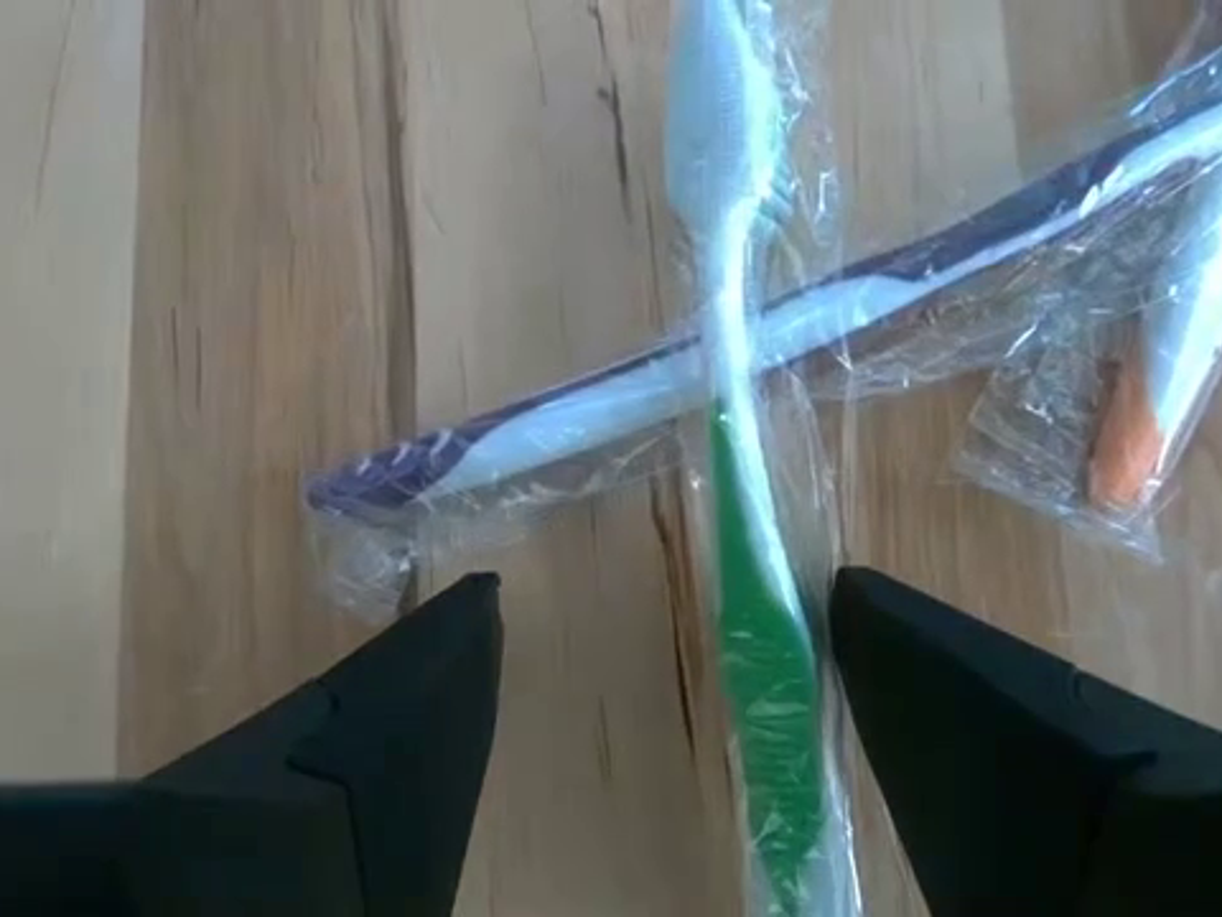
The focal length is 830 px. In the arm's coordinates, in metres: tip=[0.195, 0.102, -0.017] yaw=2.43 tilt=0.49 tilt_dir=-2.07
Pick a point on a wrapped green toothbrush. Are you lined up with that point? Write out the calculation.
Wrapped green toothbrush: at (747, 510)
Going straight down, the gripper lands at: (685, 597)
Offset right in the image ≈ 0.008 m
Offset up in the image ≈ 0.011 m
Image right, in the arm's axes = (cos(yaw), sin(yaw)) = (cos(2.43), sin(2.43)) = (-0.757, 0.653)
Image up, in the arm's axes = (-sin(yaw), cos(yaw)) = (-0.653, -0.757)
Move = offset right × image right + offset up × image up = 0.008 × (-0.757, 0.653) + 0.011 × (-0.653, -0.757) = (-0.013, -0.003) m
Goal = tip + move = (0.195, 0.102) + (-0.013, -0.003) = (0.182, 0.099) m
Distance to move = √((-0.013)² + (-0.003)²) = 0.013 m
Lined up (within 0.02 m)? 0.013 < 0.02, so yes
